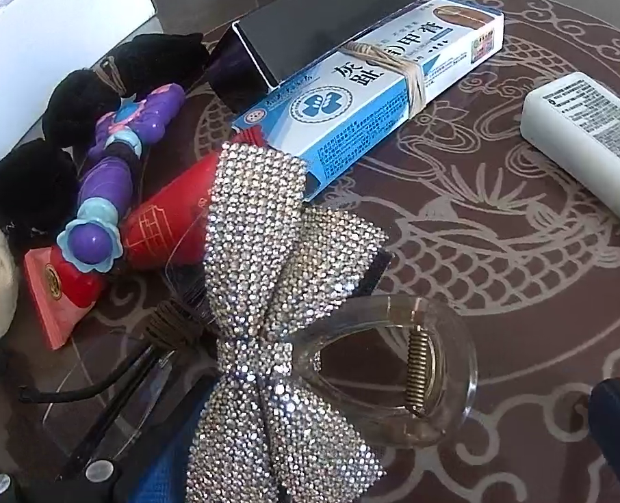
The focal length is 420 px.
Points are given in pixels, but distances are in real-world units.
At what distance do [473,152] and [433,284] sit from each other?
0.06 meters

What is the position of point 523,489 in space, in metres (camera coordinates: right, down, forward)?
(0.054, 0.065, 0.090)

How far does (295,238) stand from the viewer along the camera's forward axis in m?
0.09

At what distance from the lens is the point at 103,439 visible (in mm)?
131

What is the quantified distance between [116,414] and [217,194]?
0.323ft

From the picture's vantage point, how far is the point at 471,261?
0.13 meters

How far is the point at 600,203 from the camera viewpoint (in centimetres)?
12.9

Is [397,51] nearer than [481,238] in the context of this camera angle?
No

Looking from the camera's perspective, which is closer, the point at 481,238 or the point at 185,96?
the point at 481,238

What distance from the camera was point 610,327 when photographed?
10.5 centimetres

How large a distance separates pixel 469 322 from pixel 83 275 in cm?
14.0

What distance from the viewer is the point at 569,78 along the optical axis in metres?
0.14

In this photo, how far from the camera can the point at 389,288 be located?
0.13 meters

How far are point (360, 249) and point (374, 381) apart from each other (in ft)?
0.16

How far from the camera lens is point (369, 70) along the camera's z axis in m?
0.16

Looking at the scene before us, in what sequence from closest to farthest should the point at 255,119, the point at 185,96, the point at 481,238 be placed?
the point at 481,238
the point at 255,119
the point at 185,96

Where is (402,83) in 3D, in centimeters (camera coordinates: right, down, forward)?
(3.4, -6.8, 15.6)

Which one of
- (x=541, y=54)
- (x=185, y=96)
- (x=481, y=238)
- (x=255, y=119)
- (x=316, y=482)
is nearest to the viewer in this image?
(x=316, y=482)

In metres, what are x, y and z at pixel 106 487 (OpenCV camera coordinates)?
(-0.043, 0.044, 0.066)

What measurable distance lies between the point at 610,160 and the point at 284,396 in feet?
0.44

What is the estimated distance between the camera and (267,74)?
15.2 centimetres

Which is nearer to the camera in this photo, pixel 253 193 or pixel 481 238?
pixel 253 193

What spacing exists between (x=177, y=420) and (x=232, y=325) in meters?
0.03
